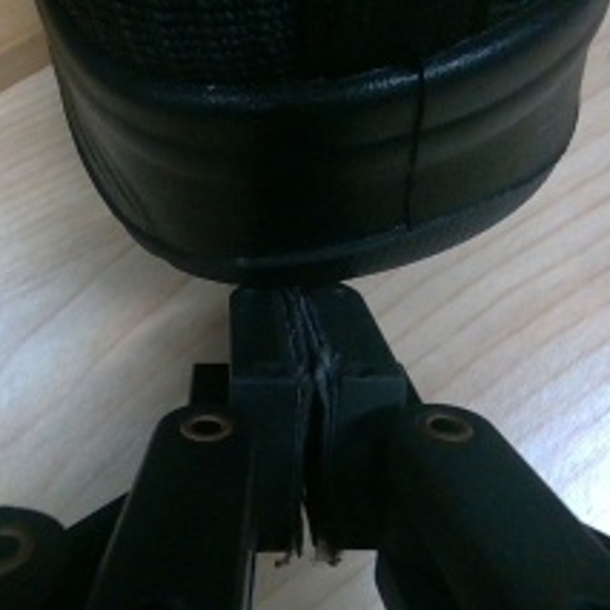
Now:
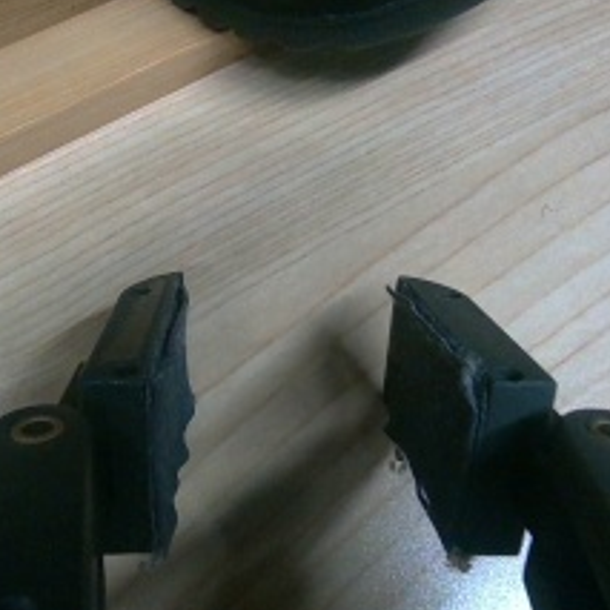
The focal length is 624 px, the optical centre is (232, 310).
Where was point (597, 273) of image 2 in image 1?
out of view
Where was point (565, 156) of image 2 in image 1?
out of view
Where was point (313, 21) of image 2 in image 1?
moved
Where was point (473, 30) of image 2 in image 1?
out of view
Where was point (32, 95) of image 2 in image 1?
out of view
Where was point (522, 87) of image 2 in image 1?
out of view
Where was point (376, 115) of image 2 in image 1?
out of view
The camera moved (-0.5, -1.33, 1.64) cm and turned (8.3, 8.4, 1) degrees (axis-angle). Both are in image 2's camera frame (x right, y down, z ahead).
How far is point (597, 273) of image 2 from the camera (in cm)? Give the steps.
Match in image 1: out of view, so can't triangulate
Estimated depth ≈ 12.2 cm
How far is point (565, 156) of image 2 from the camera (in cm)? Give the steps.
Match in image 1: out of view, so can't triangulate
Estimated depth ≈ 13.2 cm
